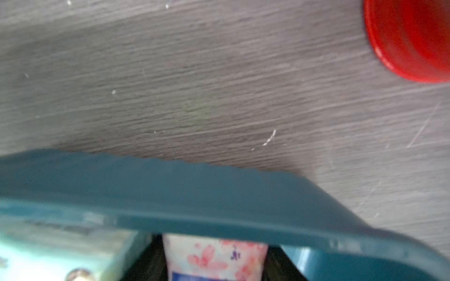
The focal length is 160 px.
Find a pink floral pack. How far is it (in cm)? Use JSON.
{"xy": [214, 255], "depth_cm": 6.1}
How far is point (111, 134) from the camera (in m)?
0.105
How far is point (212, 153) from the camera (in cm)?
10.4
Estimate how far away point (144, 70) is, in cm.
9.3
